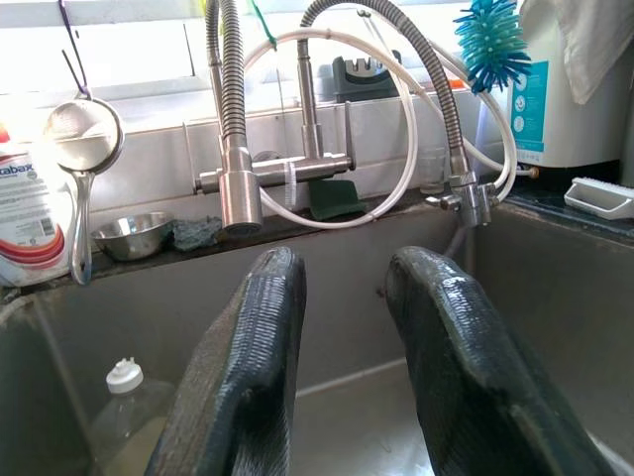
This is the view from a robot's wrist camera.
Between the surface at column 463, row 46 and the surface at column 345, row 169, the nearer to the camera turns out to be the surface at column 463, row 46.
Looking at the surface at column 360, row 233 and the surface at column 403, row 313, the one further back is the surface at column 360, row 233.
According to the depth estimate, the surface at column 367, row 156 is 522 millimetres from the camera.
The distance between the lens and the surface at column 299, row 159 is 457 millimetres.
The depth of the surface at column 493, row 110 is 412 millimetres.
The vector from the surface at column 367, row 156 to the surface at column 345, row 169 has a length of 60 millimetres.
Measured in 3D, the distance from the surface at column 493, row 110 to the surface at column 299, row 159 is 215 millimetres.
